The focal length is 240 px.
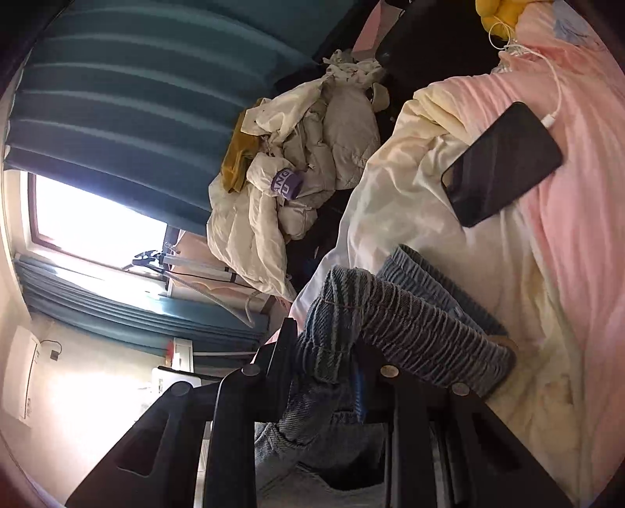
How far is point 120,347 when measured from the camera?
4.902ft

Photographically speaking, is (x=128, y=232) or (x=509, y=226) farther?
(x=128, y=232)

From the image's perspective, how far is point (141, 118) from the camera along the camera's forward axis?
0.738 metres

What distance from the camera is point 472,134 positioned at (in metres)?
0.188

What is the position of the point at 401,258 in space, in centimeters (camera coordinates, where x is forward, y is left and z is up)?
(20.3, -7.4, 0.4)

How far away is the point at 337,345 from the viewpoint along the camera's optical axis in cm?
9.3

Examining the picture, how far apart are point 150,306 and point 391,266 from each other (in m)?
1.745

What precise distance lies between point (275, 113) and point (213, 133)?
49.9cm

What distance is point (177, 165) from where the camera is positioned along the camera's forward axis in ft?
3.163

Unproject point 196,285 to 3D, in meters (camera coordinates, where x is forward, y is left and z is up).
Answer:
(1.279, 0.711, -0.127)

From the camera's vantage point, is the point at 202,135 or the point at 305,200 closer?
the point at 305,200

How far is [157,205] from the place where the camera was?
102.5cm

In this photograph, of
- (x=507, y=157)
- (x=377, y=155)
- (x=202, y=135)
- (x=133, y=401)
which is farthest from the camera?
(x=133, y=401)

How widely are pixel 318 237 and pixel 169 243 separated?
100.6 cm

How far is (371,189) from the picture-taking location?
0.311 meters

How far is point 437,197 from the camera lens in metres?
0.238

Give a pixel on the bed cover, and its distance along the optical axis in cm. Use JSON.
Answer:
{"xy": [410, 188], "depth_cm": 26.6}

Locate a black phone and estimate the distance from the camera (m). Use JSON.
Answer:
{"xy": [504, 164], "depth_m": 0.157}

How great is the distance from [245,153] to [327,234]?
0.395 m
